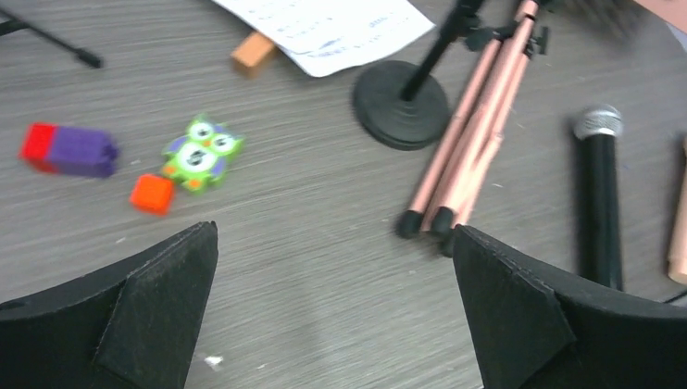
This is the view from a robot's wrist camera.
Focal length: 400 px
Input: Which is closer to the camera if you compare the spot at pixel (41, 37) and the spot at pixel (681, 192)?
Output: The spot at pixel (41, 37)
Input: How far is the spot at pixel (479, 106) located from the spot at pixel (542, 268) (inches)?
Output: 14.0 inches
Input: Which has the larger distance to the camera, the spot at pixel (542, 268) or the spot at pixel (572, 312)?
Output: The spot at pixel (542, 268)
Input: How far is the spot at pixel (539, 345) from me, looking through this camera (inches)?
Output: 3.4 inches
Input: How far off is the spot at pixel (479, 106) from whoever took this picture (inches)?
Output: 16.9 inches
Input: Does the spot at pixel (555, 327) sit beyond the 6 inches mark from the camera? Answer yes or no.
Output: No
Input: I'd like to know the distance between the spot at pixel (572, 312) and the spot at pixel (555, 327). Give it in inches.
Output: 0.3 inches
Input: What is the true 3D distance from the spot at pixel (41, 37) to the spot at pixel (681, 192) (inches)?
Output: 29.5 inches
